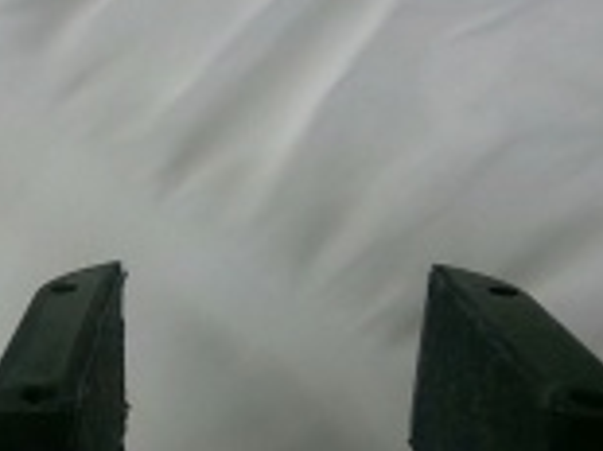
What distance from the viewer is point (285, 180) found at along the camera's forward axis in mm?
195

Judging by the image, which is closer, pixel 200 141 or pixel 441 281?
pixel 441 281

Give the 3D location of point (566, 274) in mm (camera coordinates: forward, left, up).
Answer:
(178, -52, -10)

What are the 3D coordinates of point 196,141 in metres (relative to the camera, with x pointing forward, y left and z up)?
(0.203, 0.026, 0.020)

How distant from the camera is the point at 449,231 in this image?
18.5 cm

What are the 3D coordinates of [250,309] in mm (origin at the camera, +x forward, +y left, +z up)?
(175, 11, -17)

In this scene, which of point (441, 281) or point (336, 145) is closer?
point (441, 281)

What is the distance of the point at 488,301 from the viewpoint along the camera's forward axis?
0.098m

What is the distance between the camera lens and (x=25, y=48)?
0.744ft

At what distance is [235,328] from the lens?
0.173m

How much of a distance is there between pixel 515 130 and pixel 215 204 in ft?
0.228

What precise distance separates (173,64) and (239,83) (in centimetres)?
1.9

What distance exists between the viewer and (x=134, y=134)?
8.11 inches

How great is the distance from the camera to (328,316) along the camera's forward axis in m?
0.173

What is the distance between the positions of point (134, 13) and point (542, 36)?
0.105m

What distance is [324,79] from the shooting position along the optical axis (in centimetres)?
21.3

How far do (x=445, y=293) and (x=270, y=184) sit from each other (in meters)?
0.095

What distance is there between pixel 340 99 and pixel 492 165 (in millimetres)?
39

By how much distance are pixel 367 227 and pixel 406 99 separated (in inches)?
1.52

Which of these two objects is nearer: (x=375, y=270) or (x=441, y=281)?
(x=441, y=281)

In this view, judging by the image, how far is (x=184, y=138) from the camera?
0.204 m
